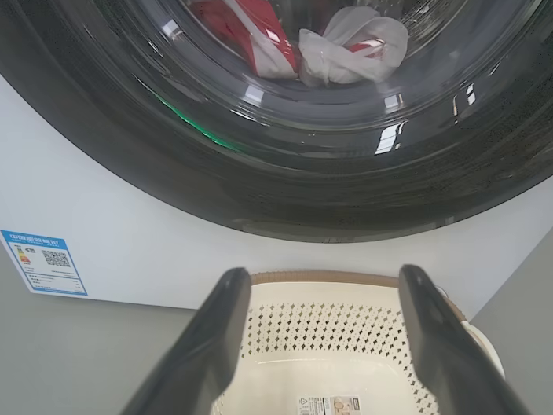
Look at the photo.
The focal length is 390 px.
Question: What is the distance between the clothes near [250, 23] and the spot at pixel [538, 391], measured point to point? [mm]
Answer: about 595mm

Question: what depth is the clothes near [250, 23] at
[mm]
Answer: about 359mm

Question: Who is nearer to the camera, the spot at pixel [324, 175] or the spot at pixel [73, 164]?
Answer: the spot at pixel [324, 175]

Question: The spot at pixel [381, 127] is how far from the camera? [mm]
Answer: about 324mm

Question: Compute the norm of the vector from the spot at pixel [137, 42] to the spot at pixel [381, 127]. [mm]
Answer: about 200mm

